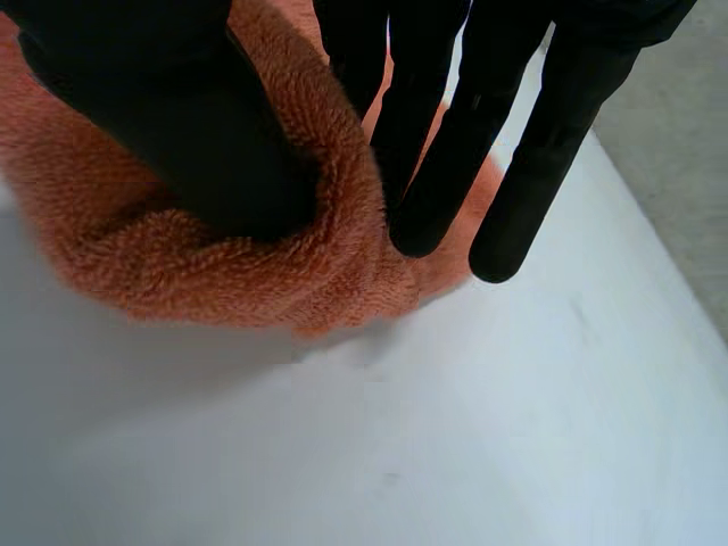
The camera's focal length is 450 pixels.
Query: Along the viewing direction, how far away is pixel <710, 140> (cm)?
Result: 53.5 centimetres.
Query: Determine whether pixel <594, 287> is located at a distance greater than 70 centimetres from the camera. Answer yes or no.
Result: No.
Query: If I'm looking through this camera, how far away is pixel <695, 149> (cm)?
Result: 54.7 centimetres.
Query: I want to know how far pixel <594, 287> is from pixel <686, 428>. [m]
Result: 0.133 metres.
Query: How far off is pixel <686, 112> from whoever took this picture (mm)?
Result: 542 millimetres.
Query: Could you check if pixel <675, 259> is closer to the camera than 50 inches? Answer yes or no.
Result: Yes.
